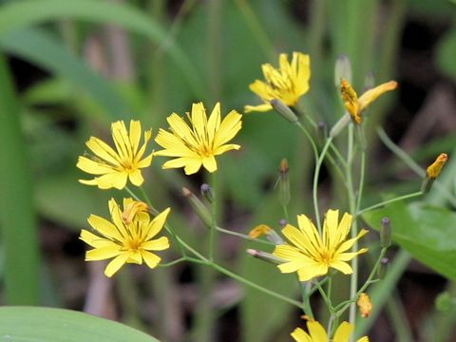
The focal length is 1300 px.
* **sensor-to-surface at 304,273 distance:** 26 cm
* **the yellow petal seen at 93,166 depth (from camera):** 28 cm
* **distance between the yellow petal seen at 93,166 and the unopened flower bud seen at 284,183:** 4 cm
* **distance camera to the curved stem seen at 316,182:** 30 cm
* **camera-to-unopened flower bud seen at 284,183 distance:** 29 cm
